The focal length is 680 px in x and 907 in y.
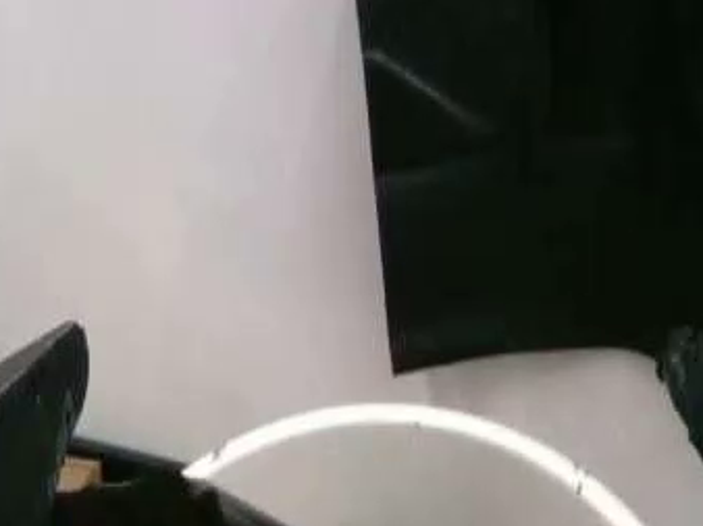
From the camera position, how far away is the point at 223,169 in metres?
0.571

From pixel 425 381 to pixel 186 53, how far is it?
0.281 meters

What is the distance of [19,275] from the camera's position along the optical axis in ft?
2.353

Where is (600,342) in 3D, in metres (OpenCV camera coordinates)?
(0.171, 0.042, 0.480)

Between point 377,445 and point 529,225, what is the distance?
0.569 feet

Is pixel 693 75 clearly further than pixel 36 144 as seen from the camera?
No

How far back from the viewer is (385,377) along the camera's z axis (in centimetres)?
57.5

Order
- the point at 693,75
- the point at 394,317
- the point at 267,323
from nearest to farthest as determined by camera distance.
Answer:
the point at 693,75 → the point at 394,317 → the point at 267,323

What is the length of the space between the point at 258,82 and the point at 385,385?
21.5 centimetres

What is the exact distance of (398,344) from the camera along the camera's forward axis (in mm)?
494

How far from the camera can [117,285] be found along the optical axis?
0.664 meters

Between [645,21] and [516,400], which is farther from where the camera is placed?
[516,400]

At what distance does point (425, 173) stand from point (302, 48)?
0.125 m

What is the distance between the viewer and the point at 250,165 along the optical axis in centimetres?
56.0

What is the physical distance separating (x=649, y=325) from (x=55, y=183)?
1.759 ft

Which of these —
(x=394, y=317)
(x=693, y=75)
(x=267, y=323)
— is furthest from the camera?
(x=267, y=323)

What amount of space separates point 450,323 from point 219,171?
0.222 meters

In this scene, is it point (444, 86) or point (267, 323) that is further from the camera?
point (267, 323)

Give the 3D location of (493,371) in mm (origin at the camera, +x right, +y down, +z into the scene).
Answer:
(109, 64, 531)

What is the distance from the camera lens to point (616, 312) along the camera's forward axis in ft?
1.528

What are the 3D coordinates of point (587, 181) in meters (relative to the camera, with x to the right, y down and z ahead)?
(0.148, -0.038, 0.443)

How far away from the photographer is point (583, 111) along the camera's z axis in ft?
1.407

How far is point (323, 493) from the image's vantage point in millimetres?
360
